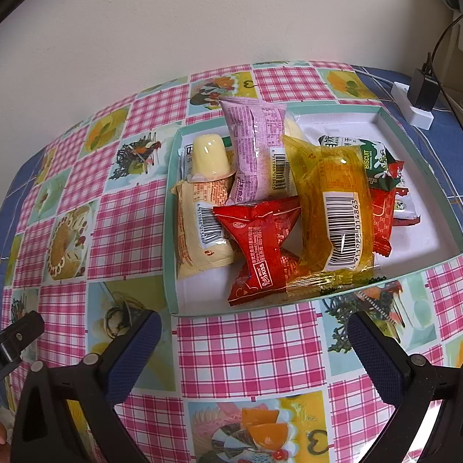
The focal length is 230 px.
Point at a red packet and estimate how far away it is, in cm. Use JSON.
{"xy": [259, 228], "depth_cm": 15.6}
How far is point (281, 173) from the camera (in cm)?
18.0
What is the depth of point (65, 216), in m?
0.261
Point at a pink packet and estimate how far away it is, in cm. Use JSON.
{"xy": [255, 121], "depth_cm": 15.8}
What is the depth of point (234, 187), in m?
0.184
